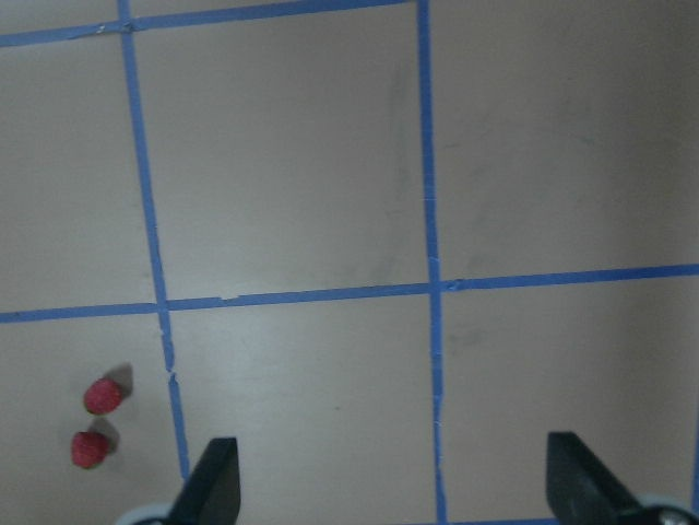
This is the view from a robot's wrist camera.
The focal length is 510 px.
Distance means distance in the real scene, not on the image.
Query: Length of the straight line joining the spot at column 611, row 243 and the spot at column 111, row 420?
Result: That's roughly 48.3 cm.
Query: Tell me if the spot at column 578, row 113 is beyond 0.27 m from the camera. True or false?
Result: true
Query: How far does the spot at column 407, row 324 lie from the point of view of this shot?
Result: I'd estimate 45.3 cm.
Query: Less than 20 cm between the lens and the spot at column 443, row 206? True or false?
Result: false
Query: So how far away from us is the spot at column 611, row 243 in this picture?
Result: About 43.2 cm.
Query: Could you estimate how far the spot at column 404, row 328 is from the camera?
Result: I'd say 45.4 cm.
